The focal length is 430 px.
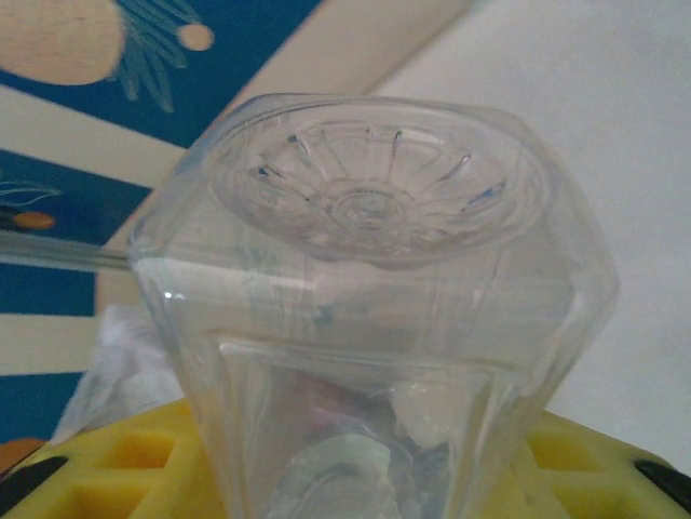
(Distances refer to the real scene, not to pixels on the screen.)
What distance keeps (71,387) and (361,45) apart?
0.769 m

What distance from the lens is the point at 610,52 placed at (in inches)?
14.83

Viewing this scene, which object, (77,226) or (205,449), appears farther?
(77,226)

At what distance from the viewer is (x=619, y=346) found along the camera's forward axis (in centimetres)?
33.8

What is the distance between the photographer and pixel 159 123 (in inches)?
23.47

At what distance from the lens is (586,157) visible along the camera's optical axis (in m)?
0.377

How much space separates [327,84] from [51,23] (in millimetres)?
318

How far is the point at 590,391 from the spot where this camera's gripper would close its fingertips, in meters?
0.334

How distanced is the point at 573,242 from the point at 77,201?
29.77 inches

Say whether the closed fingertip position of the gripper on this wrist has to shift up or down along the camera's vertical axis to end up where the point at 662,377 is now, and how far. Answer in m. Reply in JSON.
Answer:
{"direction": "down", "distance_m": 0.055}

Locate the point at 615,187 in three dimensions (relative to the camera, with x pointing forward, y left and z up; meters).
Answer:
(0.357, -0.231, 0.061)

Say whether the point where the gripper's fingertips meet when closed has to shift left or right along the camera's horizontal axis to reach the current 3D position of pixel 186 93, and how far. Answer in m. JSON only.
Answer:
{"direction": "left", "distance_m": 0.208}

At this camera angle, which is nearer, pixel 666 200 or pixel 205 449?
pixel 205 449

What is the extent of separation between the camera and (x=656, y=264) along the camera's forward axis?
32.9 cm

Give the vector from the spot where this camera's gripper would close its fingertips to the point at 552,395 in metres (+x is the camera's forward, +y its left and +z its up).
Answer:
(0.263, -0.176, -0.081)

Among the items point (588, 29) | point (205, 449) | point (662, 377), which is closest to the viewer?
point (205, 449)

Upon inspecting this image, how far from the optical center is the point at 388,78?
1.926 ft

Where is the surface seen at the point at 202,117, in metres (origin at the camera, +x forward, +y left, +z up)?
(0.599, 0.200, 0.202)

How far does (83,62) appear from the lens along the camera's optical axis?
0.485 meters

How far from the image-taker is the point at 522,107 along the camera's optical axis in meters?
0.426

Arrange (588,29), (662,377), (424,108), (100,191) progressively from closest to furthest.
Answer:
(662,377)
(588,29)
(424,108)
(100,191)

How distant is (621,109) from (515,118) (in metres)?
0.094

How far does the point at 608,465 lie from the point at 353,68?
1.899 feet

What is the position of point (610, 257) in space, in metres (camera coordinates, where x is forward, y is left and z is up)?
(0.348, -0.221, 0.001)

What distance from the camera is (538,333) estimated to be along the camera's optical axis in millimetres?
356

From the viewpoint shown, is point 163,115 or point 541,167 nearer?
point 541,167

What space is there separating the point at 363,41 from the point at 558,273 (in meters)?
0.364
